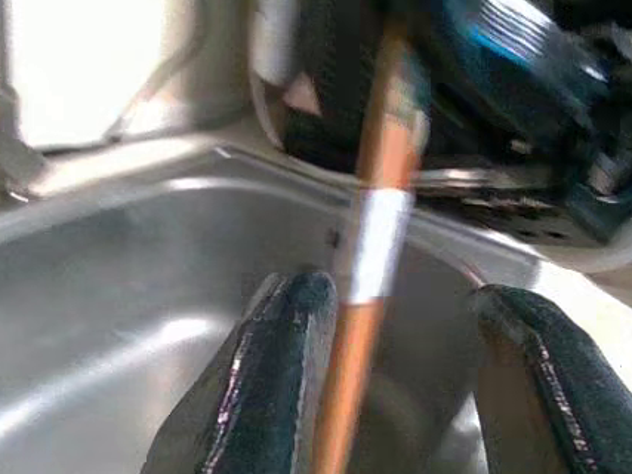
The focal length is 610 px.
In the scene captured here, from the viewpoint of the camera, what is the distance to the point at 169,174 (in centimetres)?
61.7

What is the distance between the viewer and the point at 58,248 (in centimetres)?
50.7

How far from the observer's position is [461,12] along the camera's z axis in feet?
0.38

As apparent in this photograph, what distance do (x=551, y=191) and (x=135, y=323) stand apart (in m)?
0.53

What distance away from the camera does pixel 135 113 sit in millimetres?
686

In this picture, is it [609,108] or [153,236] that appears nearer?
[609,108]

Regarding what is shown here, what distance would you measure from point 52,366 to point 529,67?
518 millimetres

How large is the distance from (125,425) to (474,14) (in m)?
0.51

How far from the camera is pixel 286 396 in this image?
0.07 m

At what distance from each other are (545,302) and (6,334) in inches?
19.55

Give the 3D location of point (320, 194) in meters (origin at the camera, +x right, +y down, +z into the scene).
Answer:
(0.004, -0.044, 0.643)

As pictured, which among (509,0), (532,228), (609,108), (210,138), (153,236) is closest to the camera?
(509,0)

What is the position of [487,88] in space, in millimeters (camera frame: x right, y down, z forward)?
(36, -31, 124)

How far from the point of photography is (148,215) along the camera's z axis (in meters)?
0.58

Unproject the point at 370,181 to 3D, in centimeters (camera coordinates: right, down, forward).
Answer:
(1.2, -1.2, 13.0)

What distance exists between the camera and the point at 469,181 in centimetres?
16.4

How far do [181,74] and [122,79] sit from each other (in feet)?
0.30

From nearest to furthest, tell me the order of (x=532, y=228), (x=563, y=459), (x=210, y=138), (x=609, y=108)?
1. (x=563, y=459)
2. (x=609, y=108)
3. (x=532, y=228)
4. (x=210, y=138)

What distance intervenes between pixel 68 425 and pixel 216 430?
522mm

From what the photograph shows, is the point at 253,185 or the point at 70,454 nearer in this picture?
the point at 70,454

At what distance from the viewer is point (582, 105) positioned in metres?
0.14

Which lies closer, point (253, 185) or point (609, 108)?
point (609, 108)

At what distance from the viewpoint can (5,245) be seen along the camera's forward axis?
0.46m
